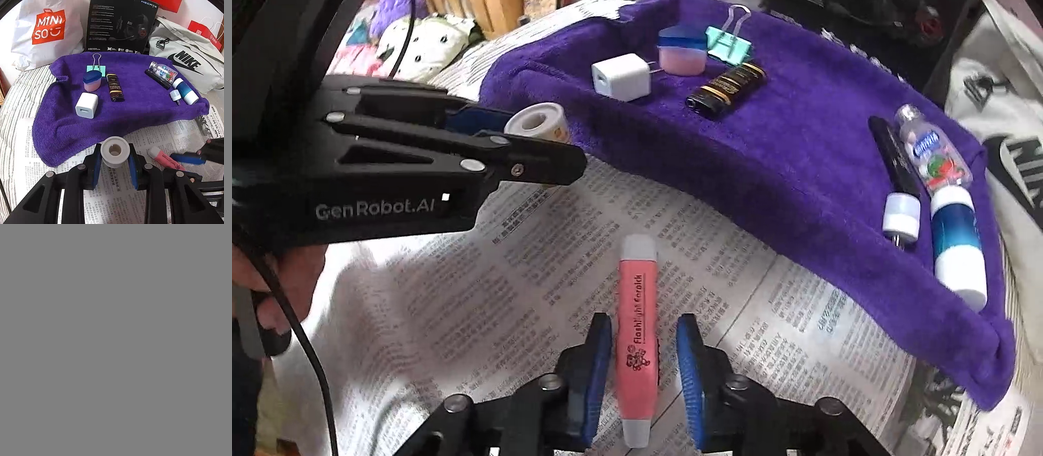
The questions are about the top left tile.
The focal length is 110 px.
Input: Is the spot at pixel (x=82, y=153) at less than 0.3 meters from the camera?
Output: Yes.
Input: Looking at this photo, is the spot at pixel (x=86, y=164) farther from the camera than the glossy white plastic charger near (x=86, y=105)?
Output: No.
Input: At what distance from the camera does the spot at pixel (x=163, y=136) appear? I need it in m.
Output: Looks like 0.164 meters.
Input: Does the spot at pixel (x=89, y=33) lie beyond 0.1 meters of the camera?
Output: Yes.
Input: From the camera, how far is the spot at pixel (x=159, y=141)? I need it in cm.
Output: I'd say 15.8 centimeters.
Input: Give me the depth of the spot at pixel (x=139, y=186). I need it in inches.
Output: About 2.4 inches.
